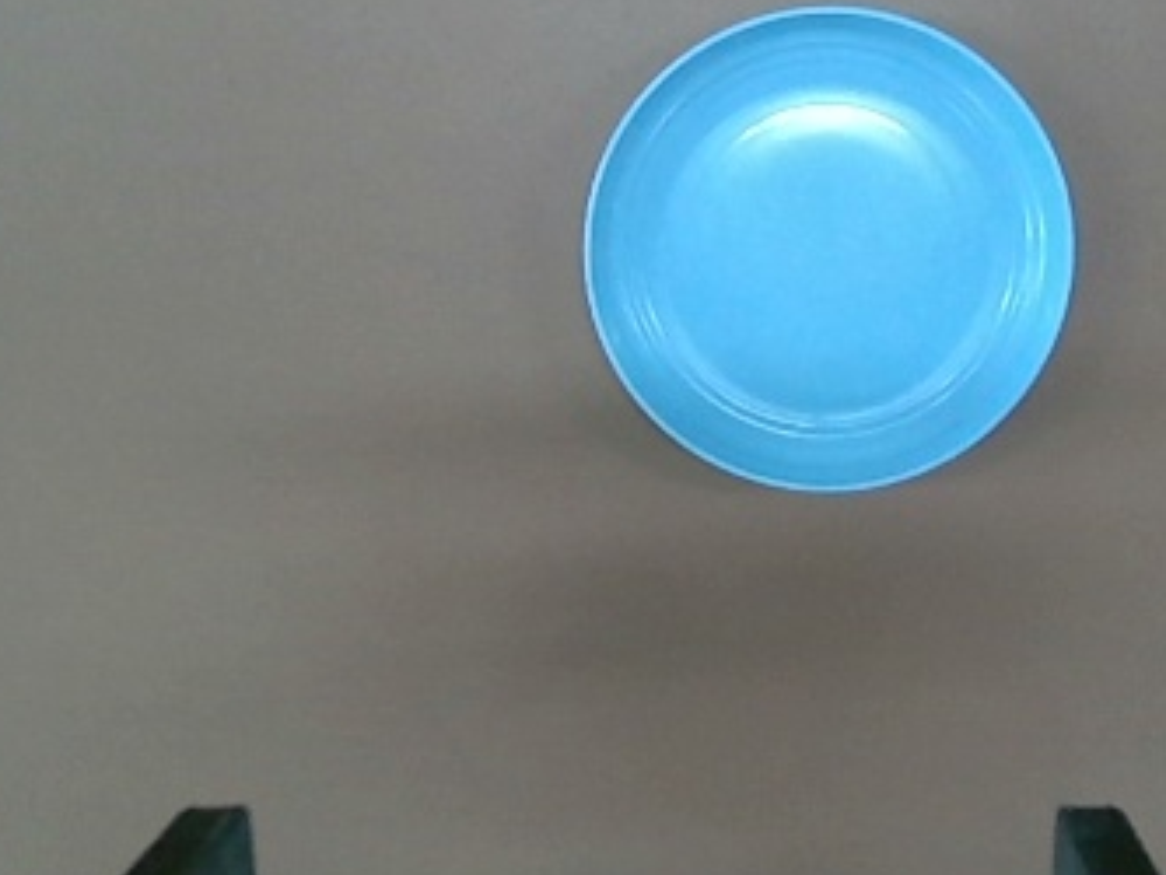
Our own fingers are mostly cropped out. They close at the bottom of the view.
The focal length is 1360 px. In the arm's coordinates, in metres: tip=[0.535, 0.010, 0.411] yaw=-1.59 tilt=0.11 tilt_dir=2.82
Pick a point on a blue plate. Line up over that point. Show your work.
Blue plate: at (824, 246)
Where the gripper would land: (750, 280)
Error right in the image ≈ 0.032 m
Error up in the image ≈ 0.014 m
Image right, in the arm's axes = (cos(yaw), sin(yaw)) = (cos(-1.59), sin(-1.59)) = (-0.019, -1.000)
Image up, in the arm's axes = (-sin(yaw), cos(yaw)) = (1.000, -0.019)
Move = error right × image right + error up × image up = 0.032 × (-0.019, -1.000) + 0.014 × (1.000, -0.019) = (0.013, -0.032) m
New position = tip + move = (0.535, 0.010) + (0.013, -0.032) = (0.548, -0.022) m
Distance to move = √(0.013² + (-0.032)²) = 0.035 m
Already lined up (within 0.02 m)? 0.035 ≥ 0.02, so no
